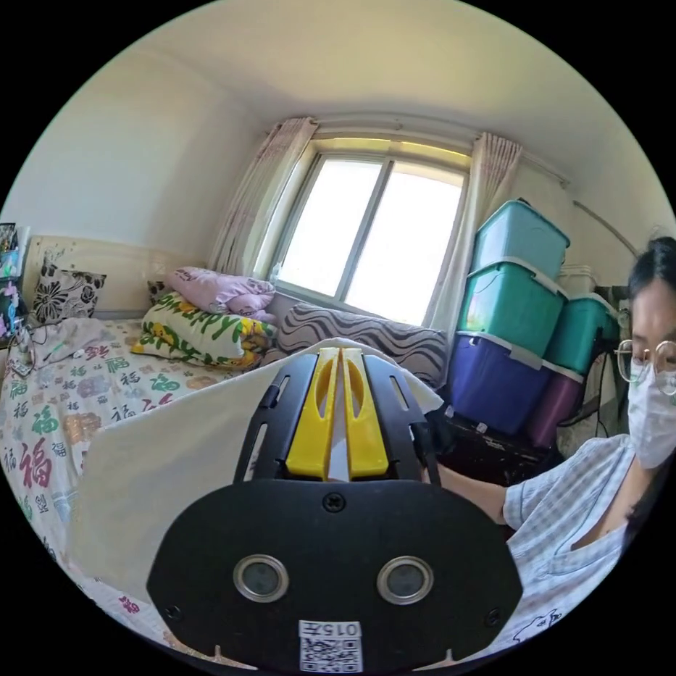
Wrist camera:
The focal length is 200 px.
For this image, determine the depth of point 436,198.
1.52 meters
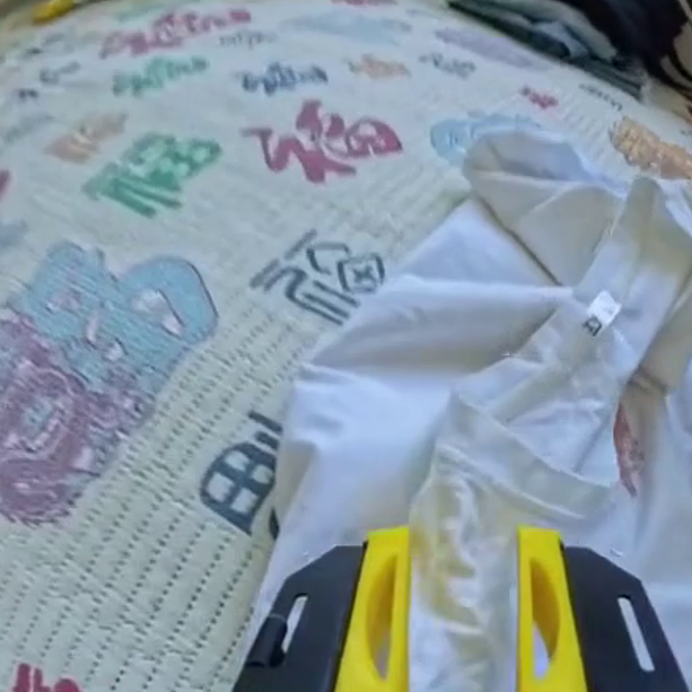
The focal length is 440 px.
For this image, determine the depth of point 307,173.
0.39 meters
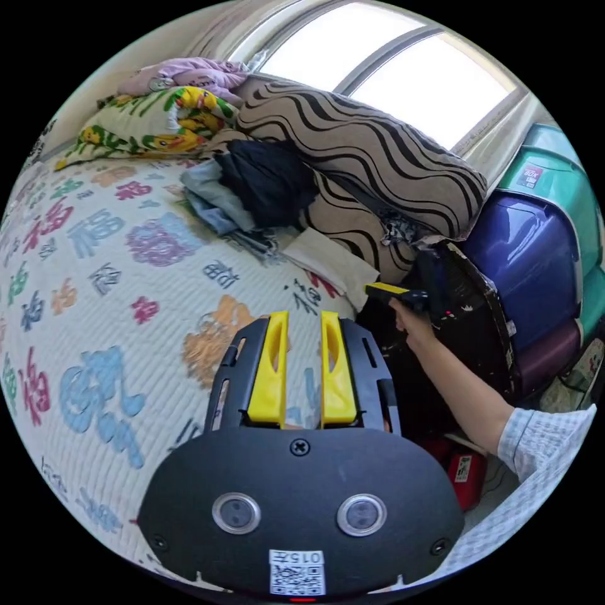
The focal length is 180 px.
For this image, determine the depth of point 306,344.
0.38 meters
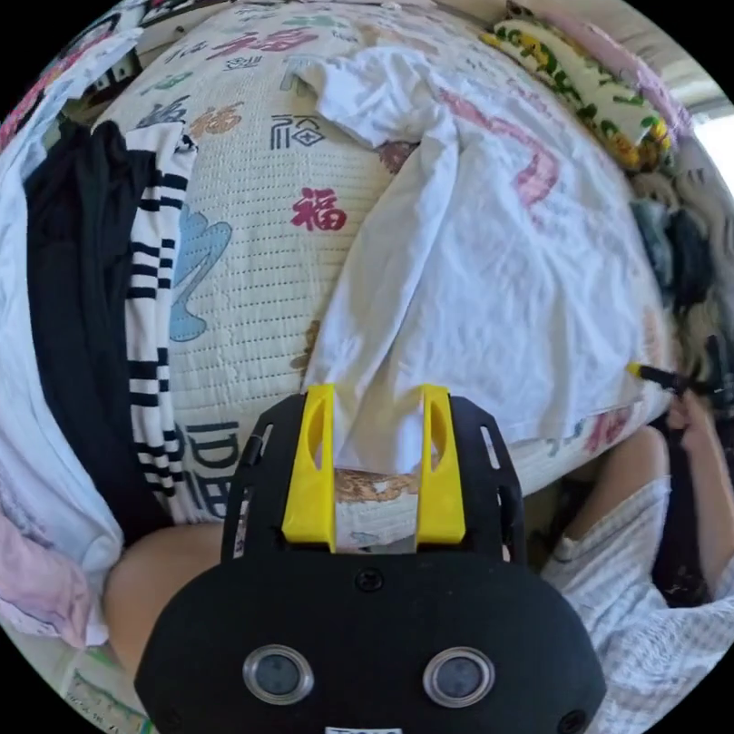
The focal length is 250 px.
For this image, determine the depth of point 270,371.
0.20 meters
